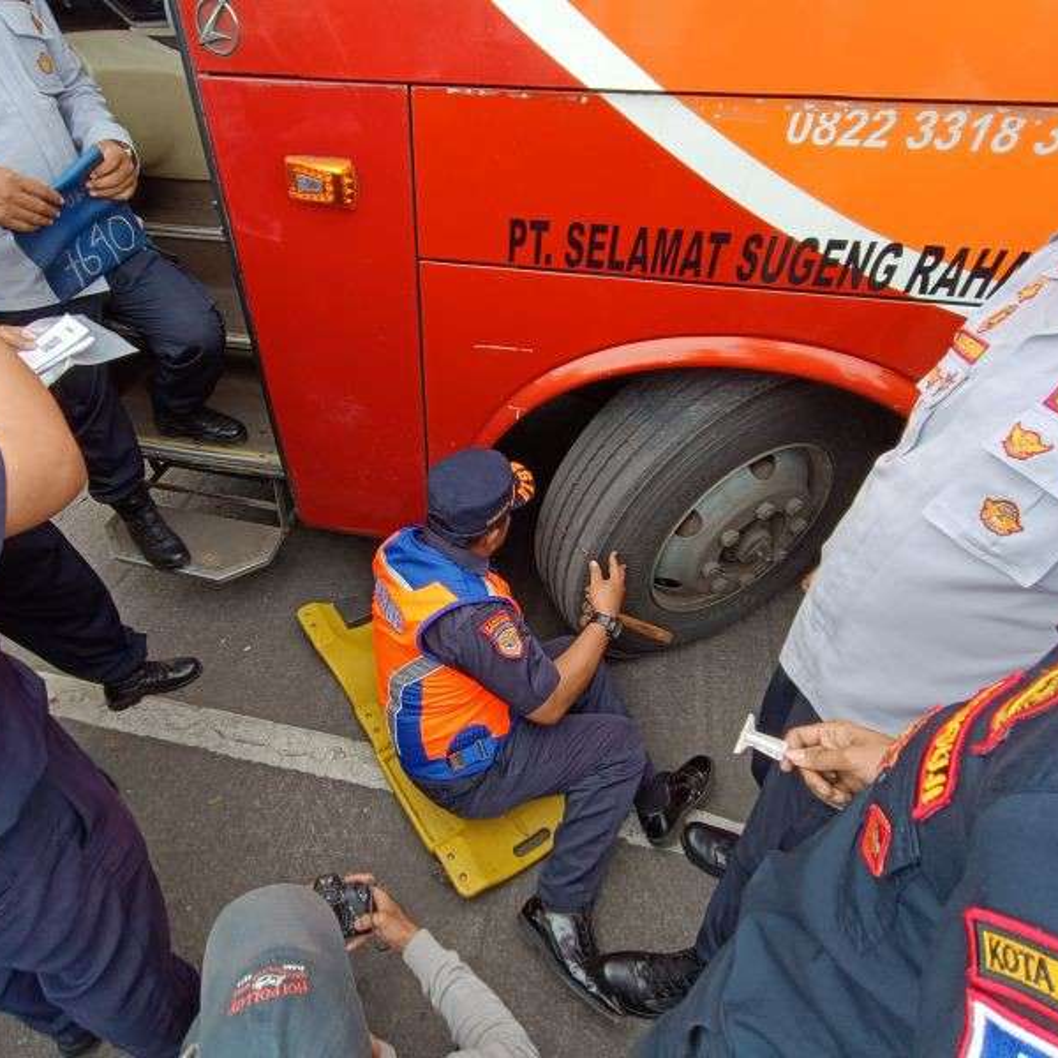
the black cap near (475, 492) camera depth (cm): 177
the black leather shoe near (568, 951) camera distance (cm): 188
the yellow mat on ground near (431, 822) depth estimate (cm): 211
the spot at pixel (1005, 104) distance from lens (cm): 148
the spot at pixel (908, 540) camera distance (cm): 143
